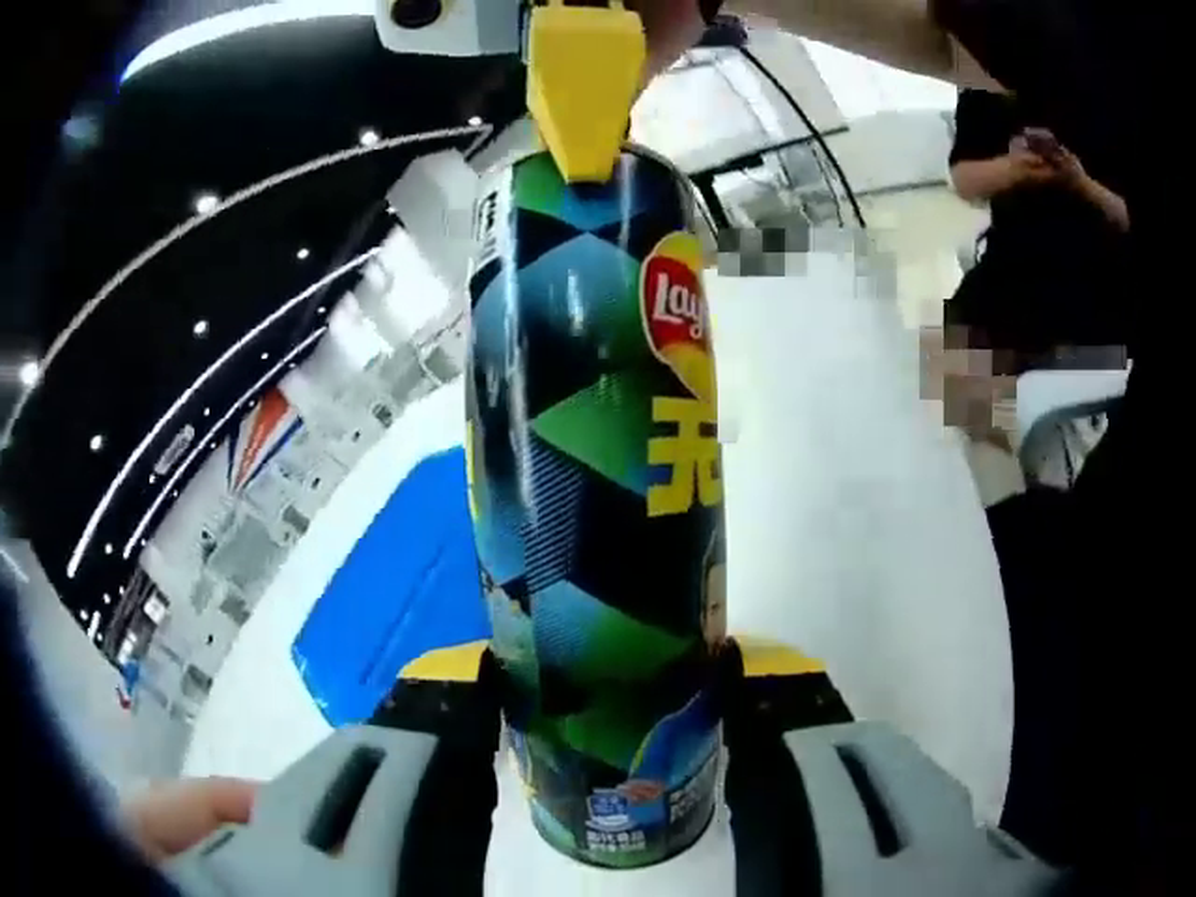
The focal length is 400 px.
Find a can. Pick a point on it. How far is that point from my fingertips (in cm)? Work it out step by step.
Where the fingertips would meet: pixel (604, 607), depth ≈ 12.4 cm
Can: pixel (595, 458), depth ≈ 7.0 cm
Ahead = object depth − fingertip depth = 7.0 − 12.4 = -5.4 cm
Right of the fingertips ≈ -0.1 cm
Down from the fingertips ≈ -5.0 cm
Distance = √(ahead² + right² + down²) = √((-5.4)² + (-0.1)² + (-5.0)²) = 7.4 cm
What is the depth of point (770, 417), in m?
0.22
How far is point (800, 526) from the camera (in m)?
0.16
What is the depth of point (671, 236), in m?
0.07
